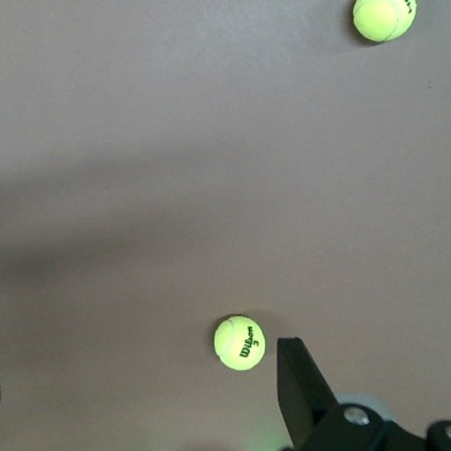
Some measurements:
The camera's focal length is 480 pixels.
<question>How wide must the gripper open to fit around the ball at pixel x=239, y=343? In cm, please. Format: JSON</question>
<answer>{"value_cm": 6.8}</answer>
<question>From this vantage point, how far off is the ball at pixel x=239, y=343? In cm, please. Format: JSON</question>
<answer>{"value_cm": 61.8}</answer>
